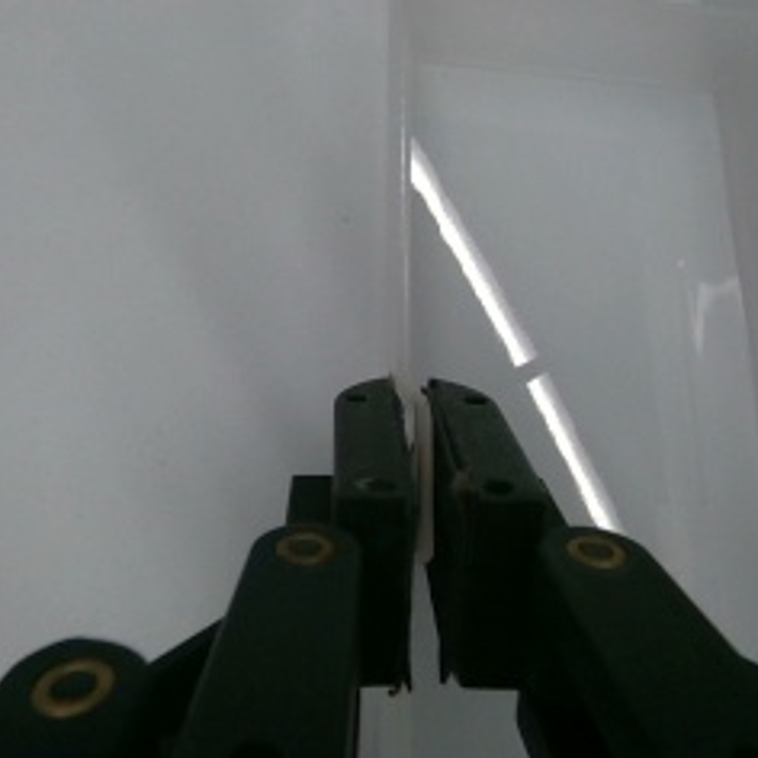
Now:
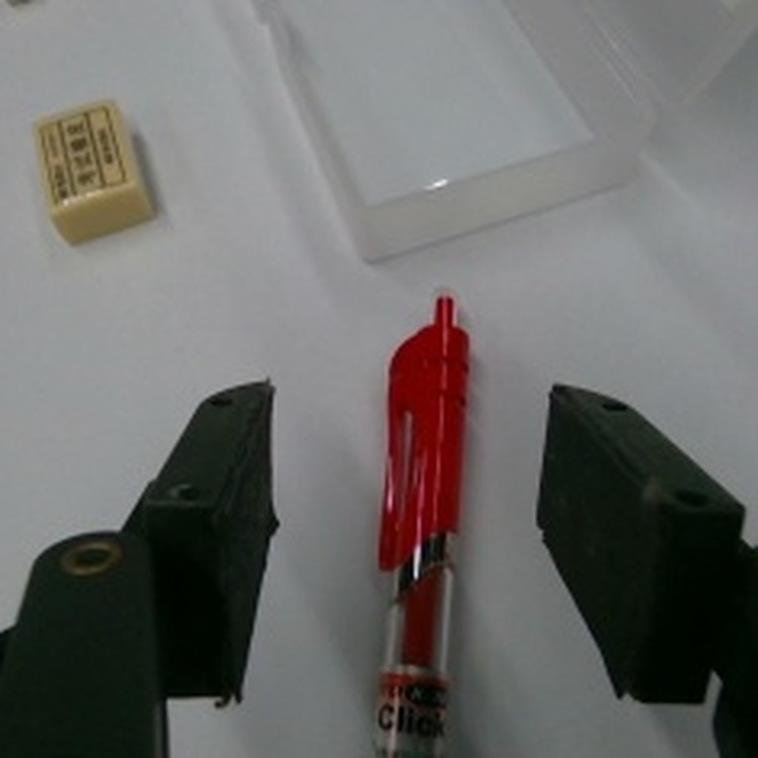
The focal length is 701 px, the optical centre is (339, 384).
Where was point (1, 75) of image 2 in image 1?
out of view
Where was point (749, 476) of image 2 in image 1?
out of view
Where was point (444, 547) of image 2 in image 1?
moved
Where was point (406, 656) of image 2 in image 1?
moved
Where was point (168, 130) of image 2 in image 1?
out of view
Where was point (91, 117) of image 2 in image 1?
out of view
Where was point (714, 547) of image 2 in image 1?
on the gripper
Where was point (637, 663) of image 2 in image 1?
on the gripper
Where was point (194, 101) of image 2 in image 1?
out of view
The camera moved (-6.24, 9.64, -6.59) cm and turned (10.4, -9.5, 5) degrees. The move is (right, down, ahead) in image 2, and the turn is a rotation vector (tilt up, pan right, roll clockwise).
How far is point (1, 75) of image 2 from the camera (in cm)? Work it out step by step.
Match in image 1: out of view, so can't triangulate
Depth ≈ 20.4 cm
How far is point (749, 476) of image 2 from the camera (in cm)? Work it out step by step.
Match in image 1: out of view, so can't triangulate
Depth ≈ 13.4 cm
